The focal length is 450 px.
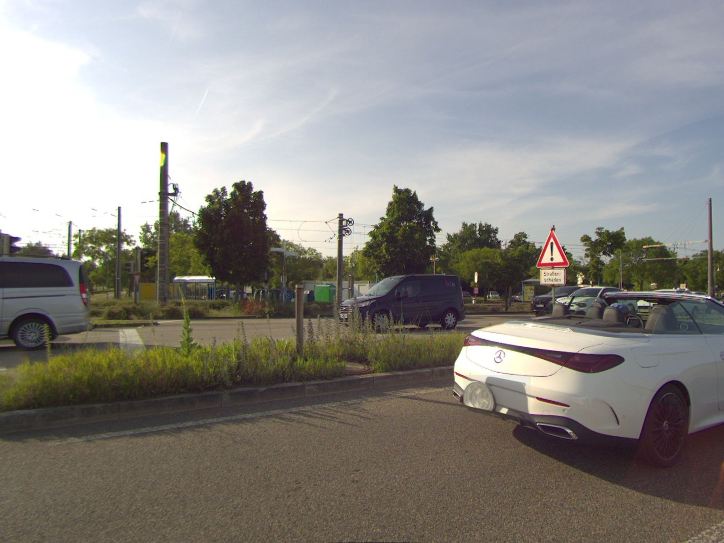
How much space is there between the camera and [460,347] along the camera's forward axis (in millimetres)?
3139

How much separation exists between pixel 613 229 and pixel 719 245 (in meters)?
57.4

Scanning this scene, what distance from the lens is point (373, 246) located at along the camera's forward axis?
2835cm

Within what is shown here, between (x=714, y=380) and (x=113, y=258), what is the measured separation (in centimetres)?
6325

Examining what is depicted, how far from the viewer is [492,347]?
313cm

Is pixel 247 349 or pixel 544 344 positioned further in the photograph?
pixel 247 349

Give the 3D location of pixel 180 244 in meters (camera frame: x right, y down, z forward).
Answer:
(-25.70, -3.72, 64.46)

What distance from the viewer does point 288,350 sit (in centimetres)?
614

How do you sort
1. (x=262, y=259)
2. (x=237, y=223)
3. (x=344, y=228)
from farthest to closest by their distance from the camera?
(x=344, y=228), (x=262, y=259), (x=237, y=223)

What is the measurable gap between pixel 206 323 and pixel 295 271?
4904 centimetres

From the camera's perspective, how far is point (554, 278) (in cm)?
891

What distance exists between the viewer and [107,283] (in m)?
10.9

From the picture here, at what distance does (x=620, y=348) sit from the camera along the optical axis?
3431 mm

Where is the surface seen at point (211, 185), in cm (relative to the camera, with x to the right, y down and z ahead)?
(-926, -510, 2788)

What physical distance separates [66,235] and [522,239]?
50.7m

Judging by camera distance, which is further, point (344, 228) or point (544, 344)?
point (344, 228)

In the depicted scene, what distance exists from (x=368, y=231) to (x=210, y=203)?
32.1ft

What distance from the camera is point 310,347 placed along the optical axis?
6.39 metres

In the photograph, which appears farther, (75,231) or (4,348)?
(75,231)

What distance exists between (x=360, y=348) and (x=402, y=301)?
728 centimetres

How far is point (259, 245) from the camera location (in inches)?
1145

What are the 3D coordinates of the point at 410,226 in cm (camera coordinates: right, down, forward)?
(286, -253, 2637)

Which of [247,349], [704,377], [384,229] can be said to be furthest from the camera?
[384,229]
